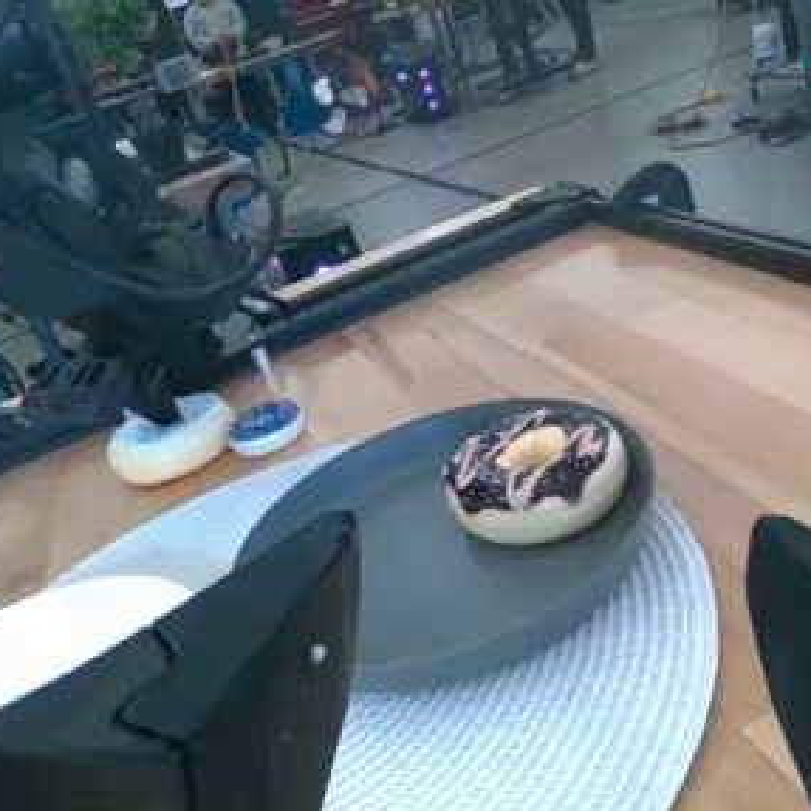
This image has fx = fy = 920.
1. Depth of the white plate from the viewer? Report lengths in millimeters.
409 mm.
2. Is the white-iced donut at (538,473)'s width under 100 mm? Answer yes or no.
Yes.
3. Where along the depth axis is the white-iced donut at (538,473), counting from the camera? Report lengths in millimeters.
389 mm.
